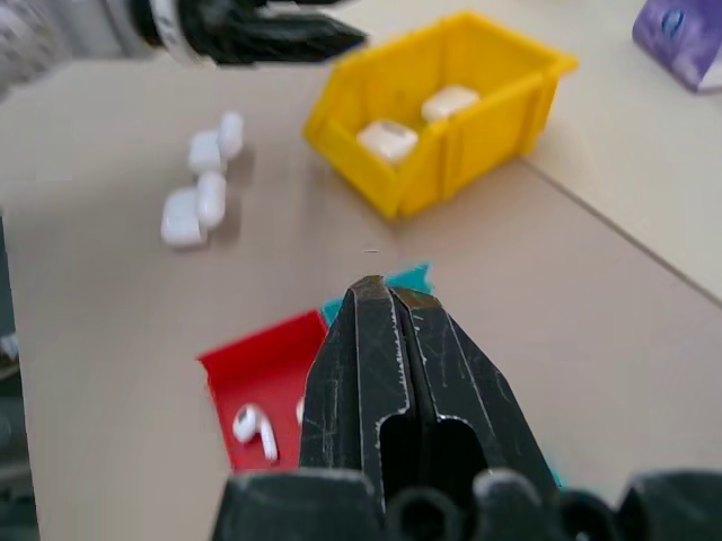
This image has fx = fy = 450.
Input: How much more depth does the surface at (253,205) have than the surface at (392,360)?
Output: 294mm
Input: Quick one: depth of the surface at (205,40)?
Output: 260mm
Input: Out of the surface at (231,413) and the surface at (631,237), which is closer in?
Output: The surface at (231,413)
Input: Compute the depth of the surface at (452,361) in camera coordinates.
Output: 66mm
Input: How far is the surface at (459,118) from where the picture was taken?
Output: 273mm
